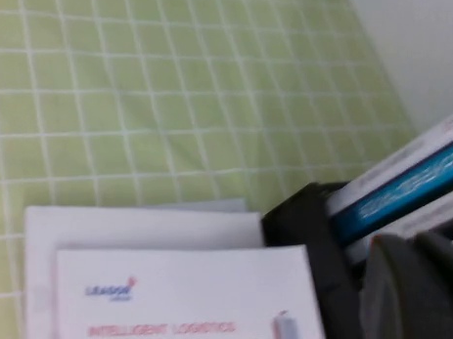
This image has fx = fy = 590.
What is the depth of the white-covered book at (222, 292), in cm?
50.7
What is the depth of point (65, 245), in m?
0.484
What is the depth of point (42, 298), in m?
0.457
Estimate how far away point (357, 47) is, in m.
0.763
